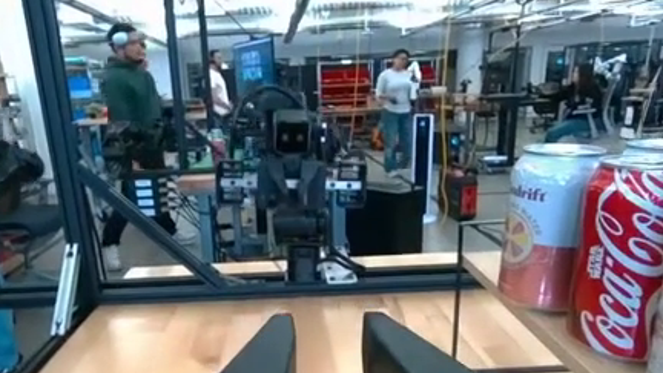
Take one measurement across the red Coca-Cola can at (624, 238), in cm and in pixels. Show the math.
Actual size: about 12.2 cm
Opposite edges: (605, 353), (638, 155)
Size in pixels = sqrt((638 - 605)^2 + (353 - 155)^2) = 201 px
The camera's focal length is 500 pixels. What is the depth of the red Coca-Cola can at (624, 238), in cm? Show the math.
Depth = focal length * actual size / size in pixels = 500 * 12.2 / 201 = 30.3 cm
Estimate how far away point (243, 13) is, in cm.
395.7
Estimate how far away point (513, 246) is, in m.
0.39
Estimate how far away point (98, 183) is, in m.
0.78
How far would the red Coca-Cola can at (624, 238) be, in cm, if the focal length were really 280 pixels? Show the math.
Depth = focal length * actual size / size in pixels = 280 * 12.2 / 201 = 17.0 cm
